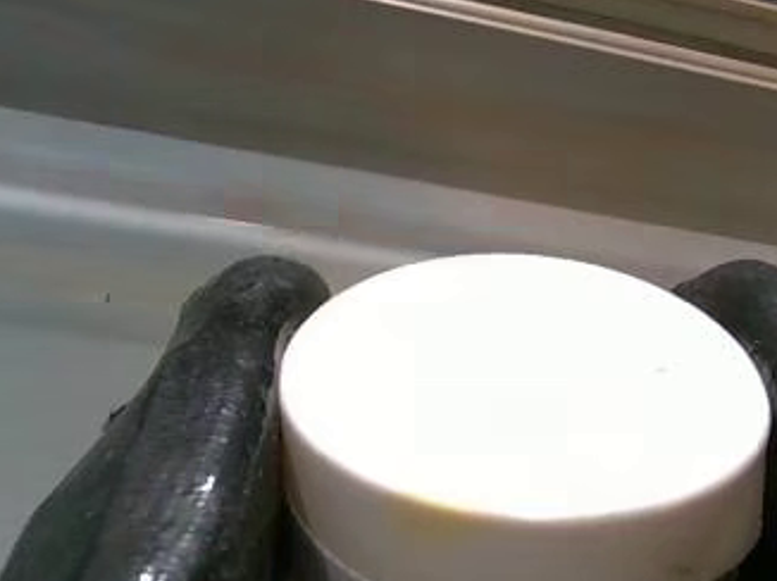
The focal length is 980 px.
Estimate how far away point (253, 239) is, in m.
0.166
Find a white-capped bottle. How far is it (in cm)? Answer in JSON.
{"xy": [523, 436], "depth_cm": 6.5}
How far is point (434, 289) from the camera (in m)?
0.086
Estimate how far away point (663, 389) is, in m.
0.069
